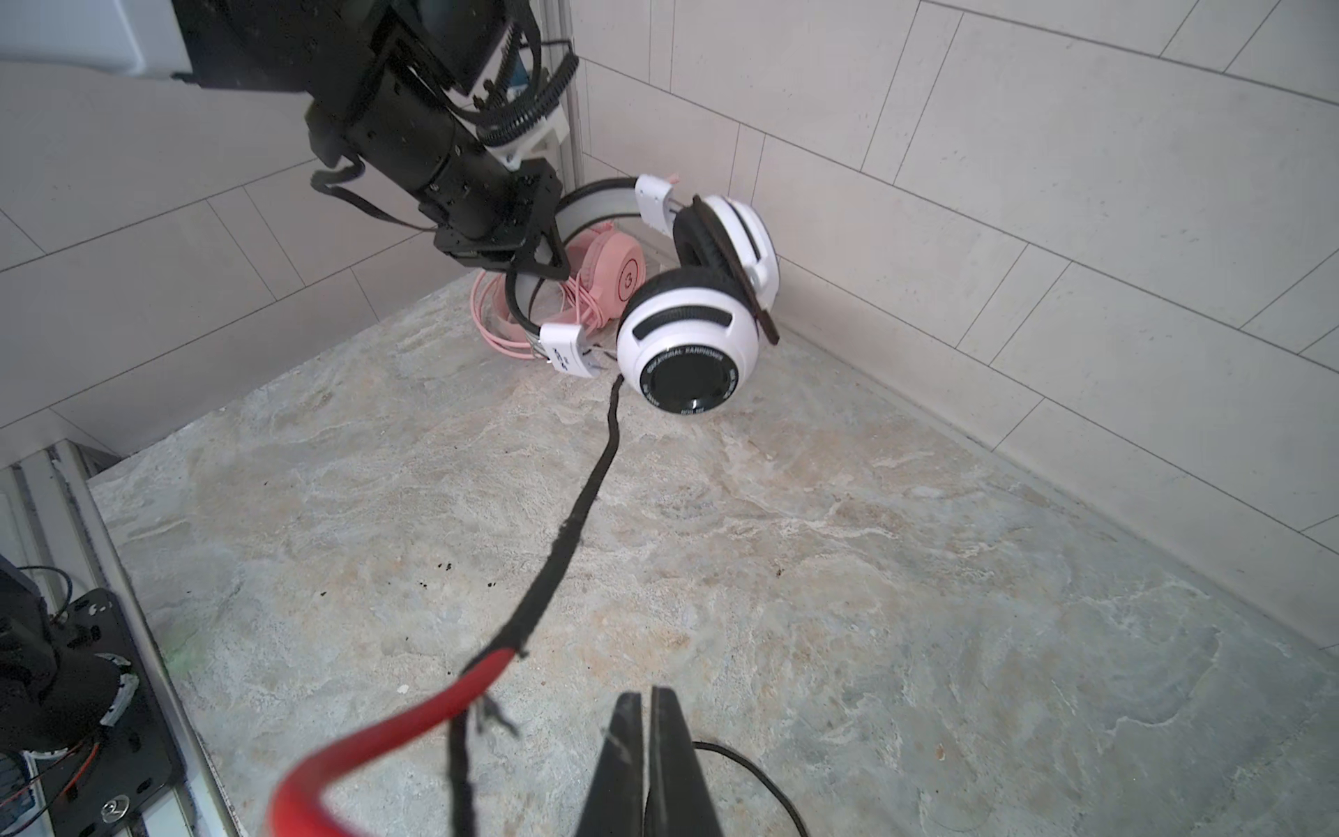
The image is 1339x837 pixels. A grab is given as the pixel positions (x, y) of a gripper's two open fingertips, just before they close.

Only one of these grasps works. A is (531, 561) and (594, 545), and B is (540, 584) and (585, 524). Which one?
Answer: A

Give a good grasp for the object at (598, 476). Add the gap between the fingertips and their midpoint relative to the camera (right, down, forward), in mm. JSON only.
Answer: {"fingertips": [[546, 540], [585, 560]], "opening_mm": 45, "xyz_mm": [-79, 92, 463]}

